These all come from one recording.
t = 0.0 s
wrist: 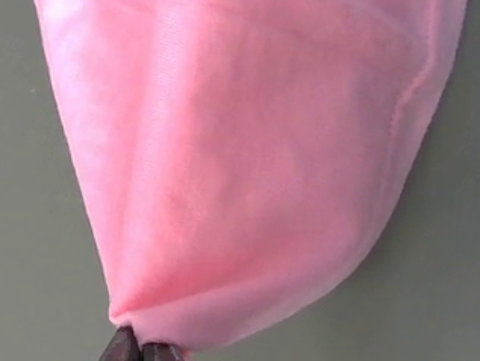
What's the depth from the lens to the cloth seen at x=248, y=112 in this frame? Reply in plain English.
Looking through the camera, the cloth seen at x=248, y=112 is about 6.3 inches away.
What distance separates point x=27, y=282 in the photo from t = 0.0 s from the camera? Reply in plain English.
The depth of point x=27, y=282 in the photo from t = 0.0 s is 10.3 inches.
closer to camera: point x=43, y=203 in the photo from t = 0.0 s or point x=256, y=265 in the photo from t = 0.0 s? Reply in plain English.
Measured from the camera, the closer of point x=43, y=203 in the photo from t = 0.0 s and point x=256, y=265 in the photo from t = 0.0 s is point x=256, y=265 in the photo from t = 0.0 s.
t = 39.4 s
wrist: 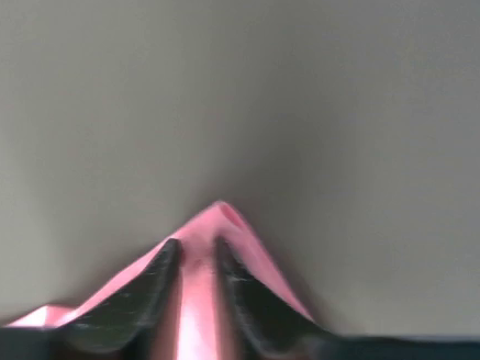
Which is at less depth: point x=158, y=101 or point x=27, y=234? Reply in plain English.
Looking at point x=158, y=101 and point x=27, y=234, the camera sits closer to point x=158, y=101.
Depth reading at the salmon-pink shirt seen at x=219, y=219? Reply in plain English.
The salmon-pink shirt seen at x=219, y=219 sits 5.8 inches from the camera.
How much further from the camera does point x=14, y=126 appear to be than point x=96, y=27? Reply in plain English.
Point x=14, y=126 is more remote from the camera than point x=96, y=27 by 0.9 inches.
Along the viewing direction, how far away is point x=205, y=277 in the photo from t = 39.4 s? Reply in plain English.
From where the picture was taken, point x=205, y=277 in the photo from t = 39.4 s is about 6.1 inches away.
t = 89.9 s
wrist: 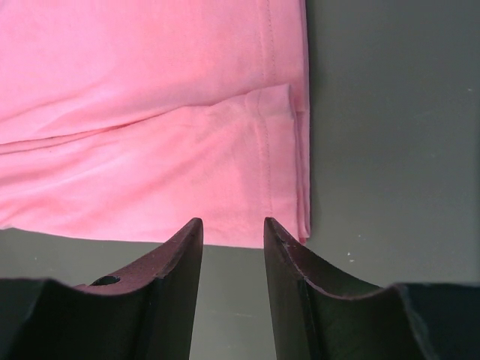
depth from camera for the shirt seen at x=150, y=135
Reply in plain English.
From where the picture was taken, the shirt seen at x=150, y=135 is about 8.0 inches away.
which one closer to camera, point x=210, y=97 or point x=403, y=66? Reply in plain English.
In the depth comparison of point x=210, y=97 and point x=403, y=66, the closer one is point x=403, y=66.
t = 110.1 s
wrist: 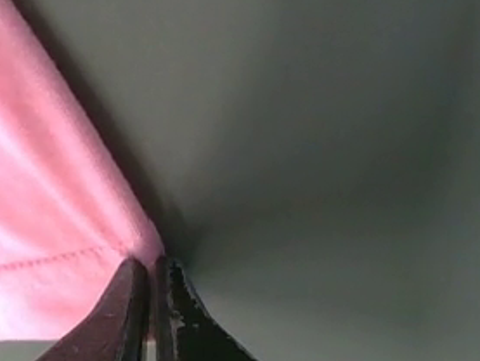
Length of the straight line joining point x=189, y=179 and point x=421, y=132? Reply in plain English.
Measured in 3D, the distance from point x=189, y=179 to point x=421, y=132 is 1.8 inches.
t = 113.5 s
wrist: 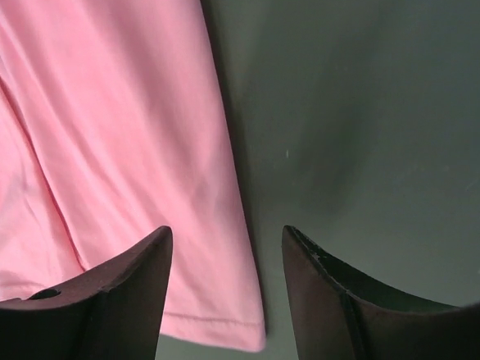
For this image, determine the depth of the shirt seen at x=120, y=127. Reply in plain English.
From the lens, the shirt seen at x=120, y=127 is about 6.7 inches away.
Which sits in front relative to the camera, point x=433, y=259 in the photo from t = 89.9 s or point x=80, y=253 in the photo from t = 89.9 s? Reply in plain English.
Between point x=433, y=259 in the photo from t = 89.9 s and point x=80, y=253 in the photo from t = 89.9 s, the one more in the foreground is point x=433, y=259 in the photo from t = 89.9 s.
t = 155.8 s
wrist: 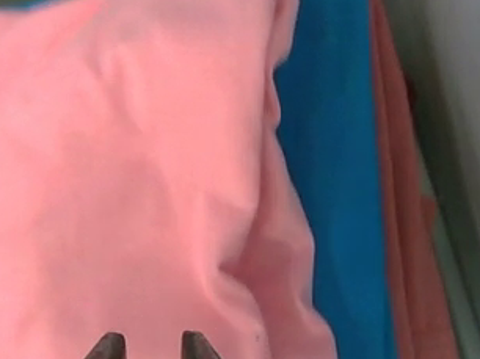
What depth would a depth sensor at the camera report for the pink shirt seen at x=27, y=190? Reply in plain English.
The pink shirt seen at x=27, y=190 lies at roughly 8.4 inches from the camera.
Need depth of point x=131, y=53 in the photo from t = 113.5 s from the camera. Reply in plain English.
The depth at point x=131, y=53 in the photo from t = 113.5 s is 5.9 inches.
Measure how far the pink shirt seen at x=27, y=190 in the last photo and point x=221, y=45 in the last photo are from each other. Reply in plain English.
Point x=221, y=45 in the last photo lies at a distance from the pink shirt seen at x=27, y=190 in the last photo of about 3.3 inches.
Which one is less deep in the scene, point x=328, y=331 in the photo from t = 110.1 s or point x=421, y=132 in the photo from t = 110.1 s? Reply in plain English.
Weighing point x=328, y=331 in the photo from t = 110.1 s against point x=421, y=132 in the photo from t = 110.1 s for camera distance, the nearer is point x=421, y=132 in the photo from t = 110.1 s.
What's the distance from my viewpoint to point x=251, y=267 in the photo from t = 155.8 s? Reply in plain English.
Along the camera's viewing axis, point x=251, y=267 in the photo from t = 155.8 s is 7.9 inches out.
